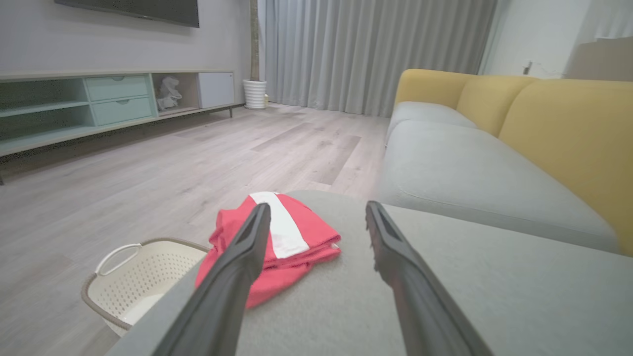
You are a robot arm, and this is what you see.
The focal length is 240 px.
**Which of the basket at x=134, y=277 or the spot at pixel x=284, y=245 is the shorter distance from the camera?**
spot at pixel x=284, y=245

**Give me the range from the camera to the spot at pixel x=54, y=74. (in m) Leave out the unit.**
1.223

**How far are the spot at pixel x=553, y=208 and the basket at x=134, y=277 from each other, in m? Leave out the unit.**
1.103

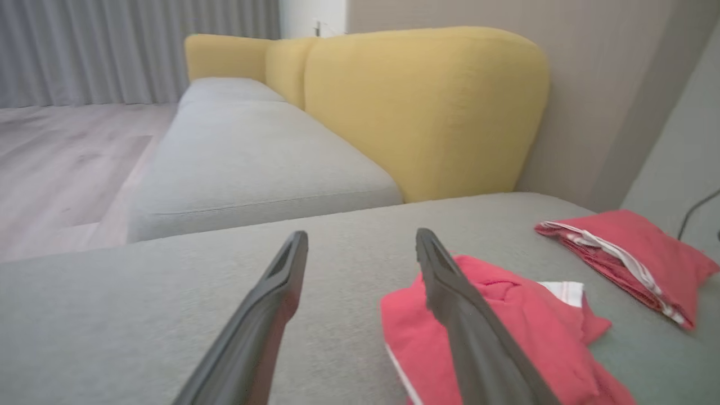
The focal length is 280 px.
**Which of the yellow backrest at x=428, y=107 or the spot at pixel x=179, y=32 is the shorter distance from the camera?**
yellow backrest at x=428, y=107

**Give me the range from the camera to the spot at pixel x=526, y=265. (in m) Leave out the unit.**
0.336

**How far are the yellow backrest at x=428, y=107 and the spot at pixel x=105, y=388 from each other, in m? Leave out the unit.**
0.658

